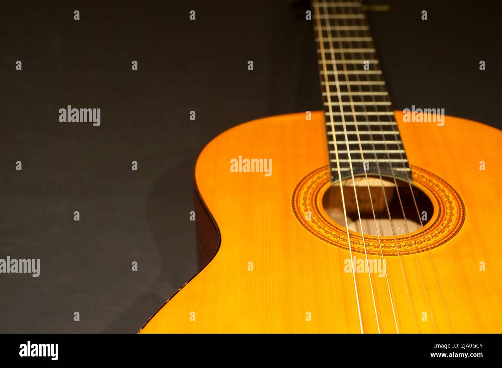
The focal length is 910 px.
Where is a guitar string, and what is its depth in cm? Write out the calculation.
Pixel: (431, 258)
Opposite edges: (406, 173), (454, 332)
Apparent size = √((454 − 406)² + (332 − 173)²) = 166 px
Real size ≈ 13.5 cm
Distance from the camera = focal length × real size / apparent size = 910 × 13.5 / 166 = 74.0 cm
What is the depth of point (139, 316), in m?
0.930
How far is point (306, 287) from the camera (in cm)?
73.9
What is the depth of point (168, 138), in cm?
110.0
